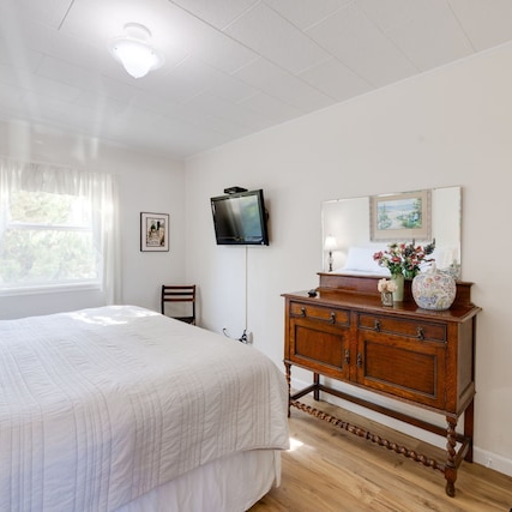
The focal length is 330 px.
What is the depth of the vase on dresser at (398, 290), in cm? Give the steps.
Edge pixels: (397, 274), (400, 302)
Actual size: about 19.2 cm
Size in pixels = sqrt((400 - 397)^2 + (302 - 274)^2) = 28 px
Distance = focal length * actual size / size in pixels = 330 * 19.2 / 28 = 226.3 cm
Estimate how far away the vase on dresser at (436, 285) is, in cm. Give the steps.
Edge pixels: (433, 264), (433, 311)
Actual size: about 27.9 cm
Size in pixels = 311 - 264 = 47 px
Distance = focal length * actual size / size in pixels = 330 * 27.9 / 47 = 195.9 cm
